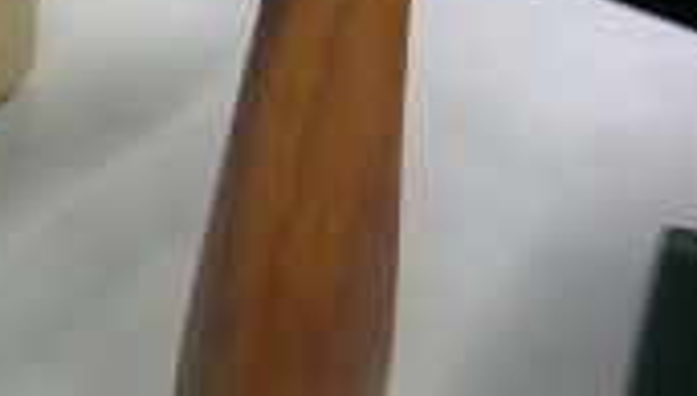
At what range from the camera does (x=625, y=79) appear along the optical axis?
1.468ft

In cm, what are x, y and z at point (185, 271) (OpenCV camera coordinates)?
(-4.8, 2.2, 25.9)

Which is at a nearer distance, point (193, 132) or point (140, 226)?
point (140, 226)

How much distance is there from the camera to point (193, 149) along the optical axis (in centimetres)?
30.9

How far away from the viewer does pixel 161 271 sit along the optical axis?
0.255m

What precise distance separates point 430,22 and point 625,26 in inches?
4.64

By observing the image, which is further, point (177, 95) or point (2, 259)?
point (177, 95)

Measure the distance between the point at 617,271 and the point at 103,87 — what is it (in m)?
0.191

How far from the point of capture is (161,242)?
266 millimetres

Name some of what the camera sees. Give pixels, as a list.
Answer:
- smooth handle [303, 153]

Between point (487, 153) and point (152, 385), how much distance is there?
7.28 inches

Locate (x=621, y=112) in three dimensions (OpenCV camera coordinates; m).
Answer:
(0.115, -0.037, 0.420)

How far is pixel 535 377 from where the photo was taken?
26.9 cm

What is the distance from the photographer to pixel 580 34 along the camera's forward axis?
0.477 meters

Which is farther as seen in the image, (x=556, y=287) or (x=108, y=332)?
(x=556, y=287)

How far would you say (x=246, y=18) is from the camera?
1.306ft

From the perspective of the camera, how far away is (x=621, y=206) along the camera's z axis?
1.171 ft

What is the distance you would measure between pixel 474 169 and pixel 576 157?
5.1 cm
